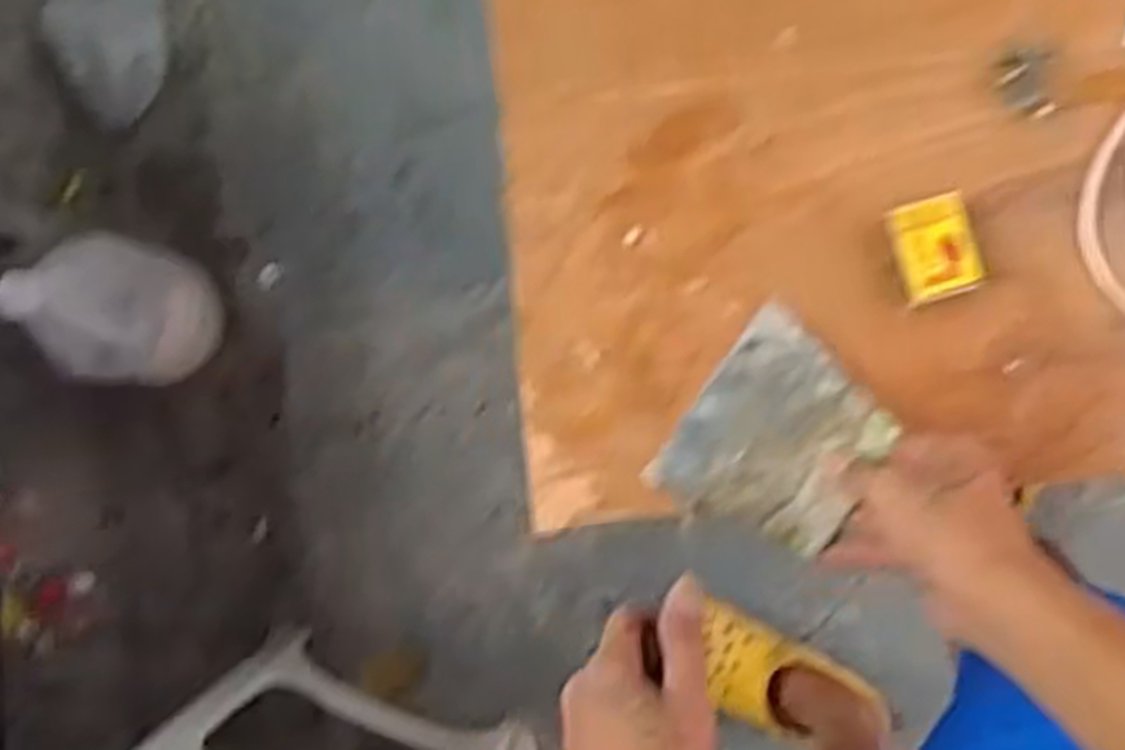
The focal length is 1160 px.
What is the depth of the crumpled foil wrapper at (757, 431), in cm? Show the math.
Endpoints: (806, 326), (678, 508)
Real size ≈ 11.5 cm
Size in the image = √((806 − 678)² + (508 − 326)²) = 223 px
Depth = focal length × real size ÷ size in the image = 1160 × 11.5 ÷ 223 = 59.8 cm
